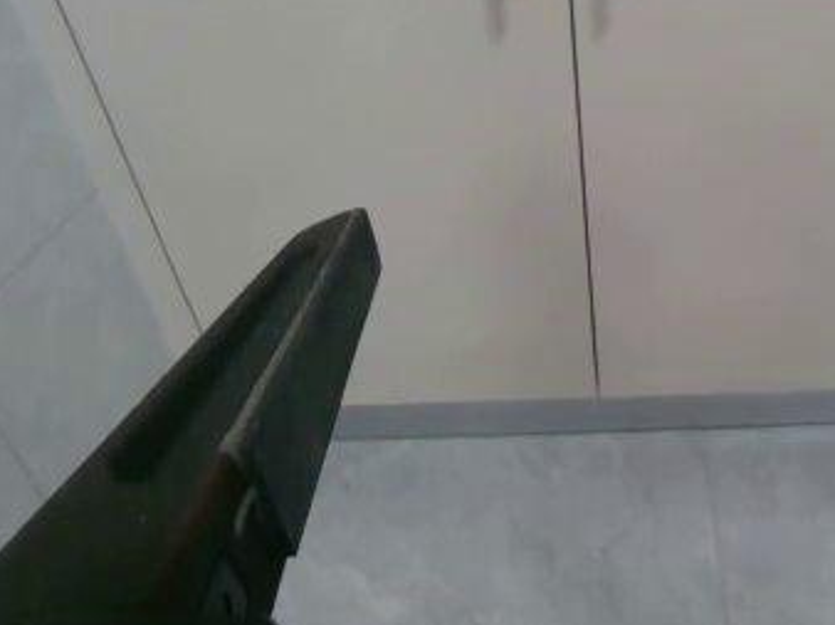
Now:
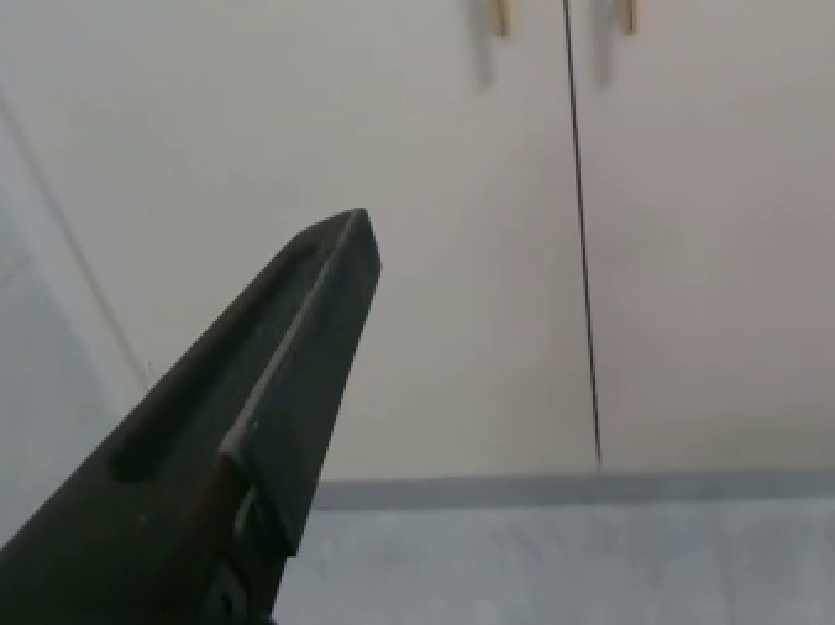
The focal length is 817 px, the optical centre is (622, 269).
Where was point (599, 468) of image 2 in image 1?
[597, 393]
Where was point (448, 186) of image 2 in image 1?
[465, 127]
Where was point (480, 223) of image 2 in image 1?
[492, 161]
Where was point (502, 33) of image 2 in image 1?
out of view
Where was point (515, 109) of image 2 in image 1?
[524, 57]
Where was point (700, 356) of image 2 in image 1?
[686, 286]
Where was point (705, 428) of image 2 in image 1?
[692, 355]
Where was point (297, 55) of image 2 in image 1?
[337, 8]
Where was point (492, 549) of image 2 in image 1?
[500, 474]
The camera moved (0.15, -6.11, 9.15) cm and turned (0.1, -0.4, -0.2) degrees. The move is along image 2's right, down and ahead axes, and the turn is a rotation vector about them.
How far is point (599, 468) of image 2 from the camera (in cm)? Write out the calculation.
Match in image 1: (597, 393)
Lens distortion: small
With the camera's turn undone = (597, 393) rotated by (-0.1, 0.4, 0.2) degrees = (602, 394)
Disparity in y = 394 - 468 = -74 px
Pixels from centre = 394 - 269 = 125 px
Depth = (focal length × move down - pixels from centre × move ahead) / disparity = (817 × (-6.11) - 125 × 9.15) / (-74) = (-4991.87 - 1143.75) / (-74) = -6135.62 / (-74) = 82.9 cm
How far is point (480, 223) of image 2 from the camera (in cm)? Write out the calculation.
Match in image 1: (492, 161)
Lens distortion: small
With the camera's turn undone = (492, 161) rotated by (-0.1, 0.4, 0.2) degrees = (498, 162)
Disparity in y = 162 - 223 = -61 px
Pixels from centre = 162 - 269 = -107 px
Depth = (focal length × move down - pixels from centre × move ahead) / disparity = (817 × (-6.11) - (-107) × 9.15) / (-61) = (-4991.87 - (-979.05)) / (-61) = -4012.82 / (-61) = 65.8 cm
